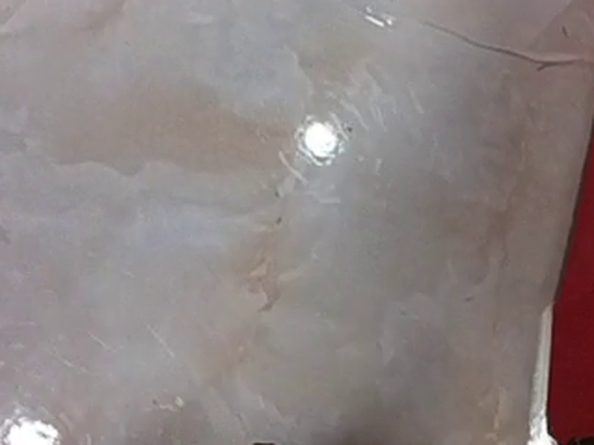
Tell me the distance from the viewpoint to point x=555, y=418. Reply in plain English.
From the viewpoint of this photo, point x=555, y=418 is 12.8 centimeters away.
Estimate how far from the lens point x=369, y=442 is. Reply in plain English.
Along the camera's viewing axis, point x=369, y=442 is 12.5 centimeters out.
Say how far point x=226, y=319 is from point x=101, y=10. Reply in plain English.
The direct distance between point x=226, y=319 and point x=101, y=10 works out to 8.1 centimeters.
